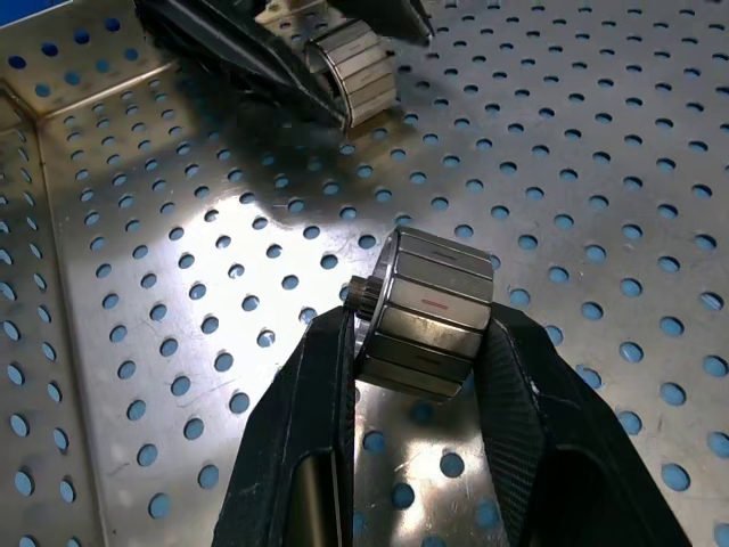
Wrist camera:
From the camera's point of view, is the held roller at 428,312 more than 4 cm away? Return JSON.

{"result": true}

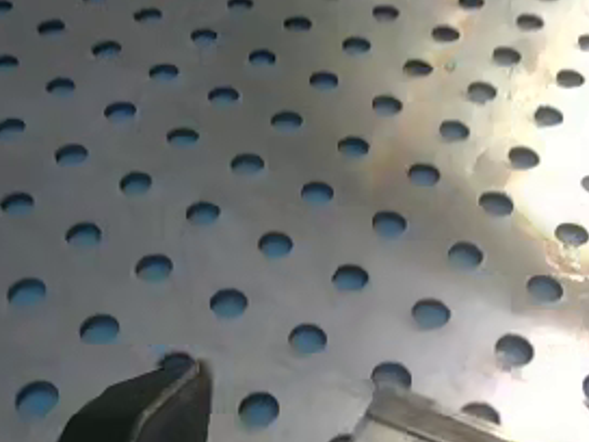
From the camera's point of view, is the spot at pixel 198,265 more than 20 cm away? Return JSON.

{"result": false}

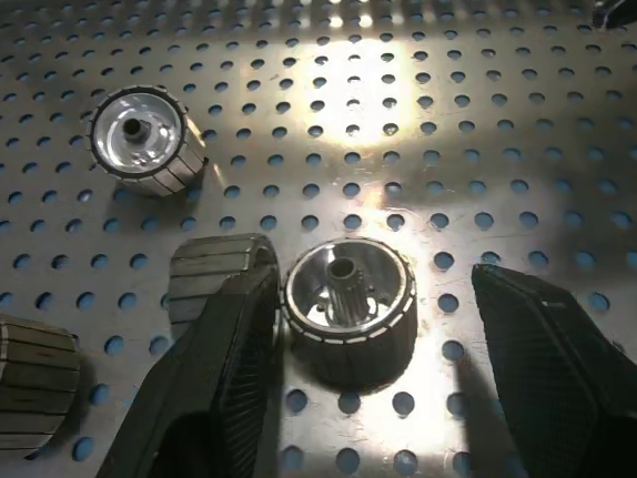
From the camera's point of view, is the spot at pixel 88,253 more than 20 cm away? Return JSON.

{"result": false}

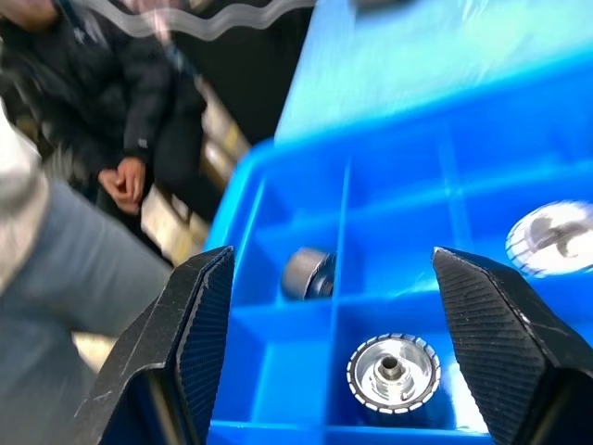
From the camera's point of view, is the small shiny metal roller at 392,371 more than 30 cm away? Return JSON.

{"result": false}

